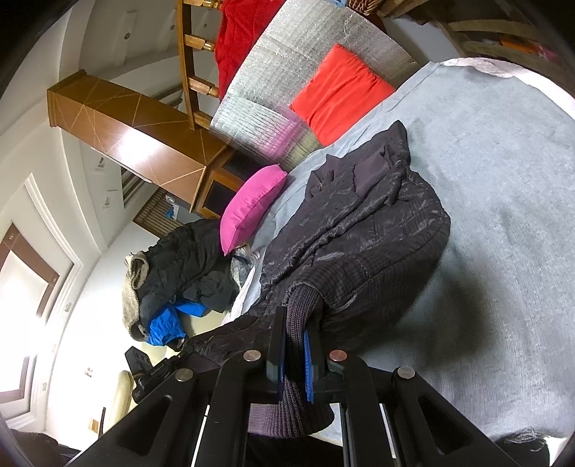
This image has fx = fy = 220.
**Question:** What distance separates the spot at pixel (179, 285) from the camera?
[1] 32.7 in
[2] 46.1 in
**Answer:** [1]

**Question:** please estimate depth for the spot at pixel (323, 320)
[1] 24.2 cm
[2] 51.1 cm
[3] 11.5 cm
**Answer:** [3]

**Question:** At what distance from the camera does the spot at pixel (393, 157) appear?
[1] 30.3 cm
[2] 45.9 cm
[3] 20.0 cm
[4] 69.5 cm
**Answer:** [1]

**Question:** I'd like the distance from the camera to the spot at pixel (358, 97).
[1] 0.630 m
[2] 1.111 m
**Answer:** [1]

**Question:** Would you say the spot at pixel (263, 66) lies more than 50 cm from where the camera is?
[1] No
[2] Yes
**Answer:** [2]

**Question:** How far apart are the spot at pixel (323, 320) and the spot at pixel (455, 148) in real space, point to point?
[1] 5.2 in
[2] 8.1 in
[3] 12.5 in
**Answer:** [3]

